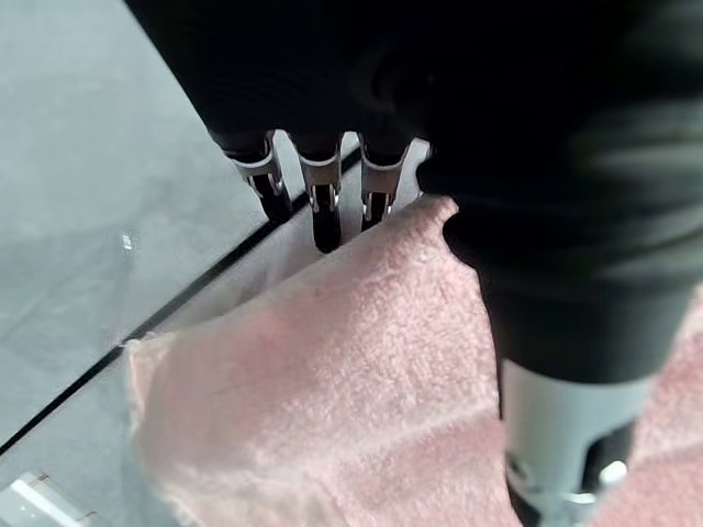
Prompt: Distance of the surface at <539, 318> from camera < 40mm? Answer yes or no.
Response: no

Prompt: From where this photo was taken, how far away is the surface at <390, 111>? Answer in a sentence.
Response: The z-distance from the camera to the surface at <390, 111> is 69mm.

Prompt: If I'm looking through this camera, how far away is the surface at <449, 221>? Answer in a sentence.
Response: The range from the camera to the surface at <449, 221> is 72mm.

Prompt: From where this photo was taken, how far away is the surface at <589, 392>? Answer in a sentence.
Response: Looking through the camera, the surface at <589, 392> is about 69mm away.

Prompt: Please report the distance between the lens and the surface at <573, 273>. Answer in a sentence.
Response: The z-distance from the camera to the surface at <573, 273> is 58mm.

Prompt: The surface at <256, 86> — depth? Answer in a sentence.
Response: The camera depth at the surface at <256, 86> is 76mm.

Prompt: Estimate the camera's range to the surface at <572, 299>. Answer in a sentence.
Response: The picture puts the surface at <572, 299> at a depth of 60mm.

